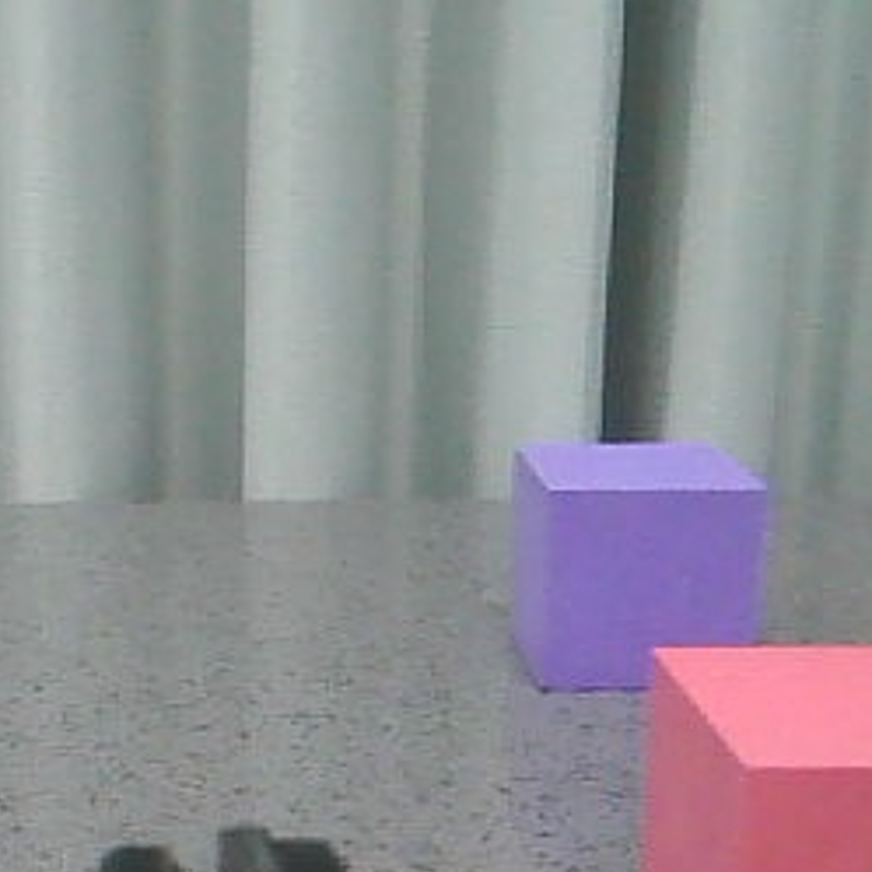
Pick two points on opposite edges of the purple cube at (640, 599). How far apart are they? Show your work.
Actual size ≈ 7.3 cm
Endpoints: (640, 446), (640, 688)
Apparent size = 688 - 446 = 242 px
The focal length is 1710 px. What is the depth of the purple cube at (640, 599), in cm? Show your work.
Distance from the camera = focal length * actual size / apparent size = 1710 * 7.3 / 242 = 51.6 cm
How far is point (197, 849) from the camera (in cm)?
39.7
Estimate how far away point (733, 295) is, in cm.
70.0
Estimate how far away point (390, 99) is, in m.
0.700
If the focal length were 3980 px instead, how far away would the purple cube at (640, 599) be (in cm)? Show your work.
Distance from the camera = focal length * actual size / apparent size = 3980 * 7.3 / 242 = 120.1 cm
